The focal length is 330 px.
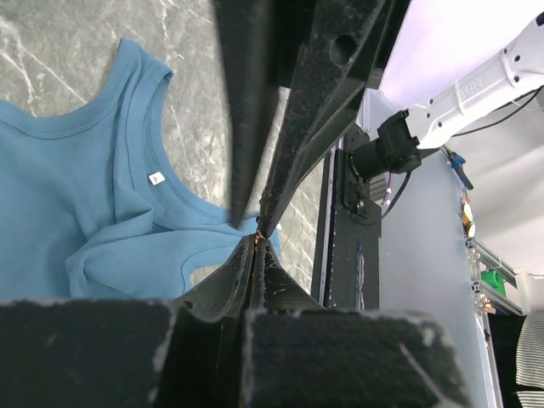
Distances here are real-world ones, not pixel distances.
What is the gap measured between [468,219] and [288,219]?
2.211ft

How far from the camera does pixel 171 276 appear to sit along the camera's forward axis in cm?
30.6

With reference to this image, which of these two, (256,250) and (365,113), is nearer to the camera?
(256,250)

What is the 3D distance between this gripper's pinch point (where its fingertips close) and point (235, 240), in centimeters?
24.5

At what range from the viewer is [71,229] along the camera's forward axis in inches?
11.57

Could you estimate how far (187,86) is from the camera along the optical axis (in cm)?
43.4

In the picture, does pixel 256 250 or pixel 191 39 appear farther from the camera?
pixel 191 39

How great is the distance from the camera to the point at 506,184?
117.3 cm

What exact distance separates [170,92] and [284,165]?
0.343 metres

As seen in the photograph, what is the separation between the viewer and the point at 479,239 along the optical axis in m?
0.893

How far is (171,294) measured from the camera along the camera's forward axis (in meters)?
0.303

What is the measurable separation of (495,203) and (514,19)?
81.6 cm

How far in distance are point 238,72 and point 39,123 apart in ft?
0.908

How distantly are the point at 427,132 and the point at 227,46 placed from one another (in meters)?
0.440

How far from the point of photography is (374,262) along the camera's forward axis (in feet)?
1.884

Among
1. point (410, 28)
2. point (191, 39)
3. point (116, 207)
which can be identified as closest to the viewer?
point (116, 207)

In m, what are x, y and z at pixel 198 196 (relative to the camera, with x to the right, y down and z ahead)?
(-0.085, -0.011, 0.390)

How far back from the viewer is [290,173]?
0.124 metres

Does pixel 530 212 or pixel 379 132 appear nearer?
pixel 379 132

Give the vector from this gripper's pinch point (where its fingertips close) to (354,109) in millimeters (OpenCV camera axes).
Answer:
(46, -64, 10)

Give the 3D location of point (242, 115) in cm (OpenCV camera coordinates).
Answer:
(-1.0, -3.3, 11.9)

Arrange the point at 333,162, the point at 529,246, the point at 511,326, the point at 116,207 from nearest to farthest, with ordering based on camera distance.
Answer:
the point at 116,207, the point at 333,162, the point at 511,326, the point at 529,246

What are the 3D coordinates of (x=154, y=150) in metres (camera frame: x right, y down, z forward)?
(-0.130, -0.062, 0.369)

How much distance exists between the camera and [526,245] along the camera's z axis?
4.435ft

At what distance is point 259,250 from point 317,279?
375mm

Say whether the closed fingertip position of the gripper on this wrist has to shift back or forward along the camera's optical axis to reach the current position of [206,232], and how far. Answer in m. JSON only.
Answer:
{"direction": "forward", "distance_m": 0.209}

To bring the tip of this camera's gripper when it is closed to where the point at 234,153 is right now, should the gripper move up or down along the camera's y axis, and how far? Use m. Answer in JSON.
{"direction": "up", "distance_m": 0.038}
